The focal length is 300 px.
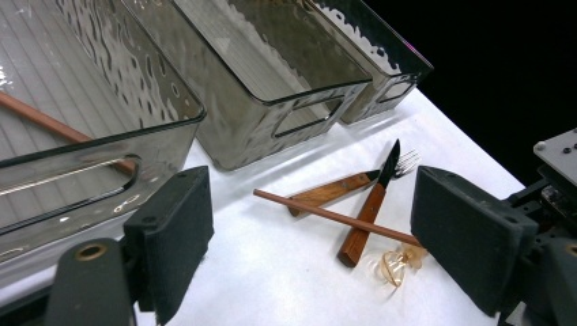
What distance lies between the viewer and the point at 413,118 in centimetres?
45.8

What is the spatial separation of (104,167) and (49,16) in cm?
15.6

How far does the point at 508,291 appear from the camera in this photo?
0.228ft

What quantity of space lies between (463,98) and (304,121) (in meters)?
1.005

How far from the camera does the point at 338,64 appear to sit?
30.0 centimetres

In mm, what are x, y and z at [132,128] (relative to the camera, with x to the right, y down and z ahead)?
(-113, -25, 213)

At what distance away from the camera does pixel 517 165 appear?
3.401ft

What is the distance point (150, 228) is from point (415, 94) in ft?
1.775

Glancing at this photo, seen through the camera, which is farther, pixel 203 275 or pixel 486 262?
pixel 203 275

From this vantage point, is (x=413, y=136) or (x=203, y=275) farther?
(x=413, y=136)

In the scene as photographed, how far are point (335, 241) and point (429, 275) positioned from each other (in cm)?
10.0

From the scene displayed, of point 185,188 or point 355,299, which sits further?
point 355,299

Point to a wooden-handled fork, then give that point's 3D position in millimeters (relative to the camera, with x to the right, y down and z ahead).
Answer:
(340,189), at (47, 23, 264)

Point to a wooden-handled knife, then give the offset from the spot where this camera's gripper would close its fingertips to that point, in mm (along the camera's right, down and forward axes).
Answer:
(370,209), offset (64, 34, 151)

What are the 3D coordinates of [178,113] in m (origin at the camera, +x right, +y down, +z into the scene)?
(-0.062, -0.028, 0.168)

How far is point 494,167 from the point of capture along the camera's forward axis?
483mm

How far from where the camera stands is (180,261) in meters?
0.076

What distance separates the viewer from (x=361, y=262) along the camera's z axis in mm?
238

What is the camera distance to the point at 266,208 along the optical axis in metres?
0.228
